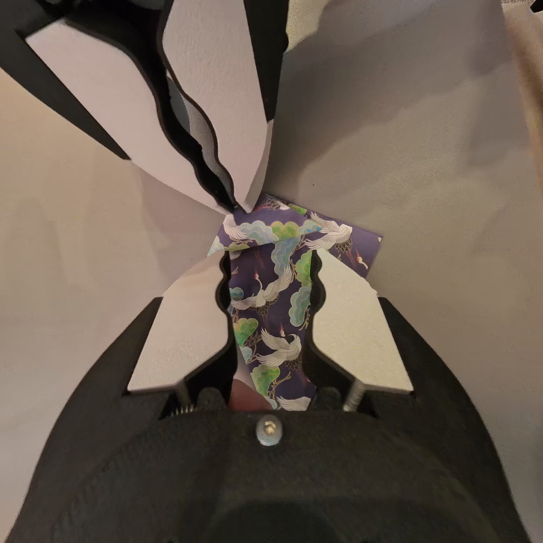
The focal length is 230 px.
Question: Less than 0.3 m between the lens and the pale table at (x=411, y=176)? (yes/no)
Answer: Yes.

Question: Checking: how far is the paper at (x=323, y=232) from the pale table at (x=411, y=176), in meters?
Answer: I get 0.063 m.

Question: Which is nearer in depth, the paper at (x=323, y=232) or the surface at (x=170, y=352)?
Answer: Looks like the surface at (x=170, y=352).

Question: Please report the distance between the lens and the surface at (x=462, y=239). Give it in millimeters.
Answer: It's about 138 mm away.

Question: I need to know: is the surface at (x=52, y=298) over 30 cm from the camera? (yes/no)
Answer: No.

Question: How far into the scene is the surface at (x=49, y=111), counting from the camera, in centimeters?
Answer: 15.9 cm, roughly.

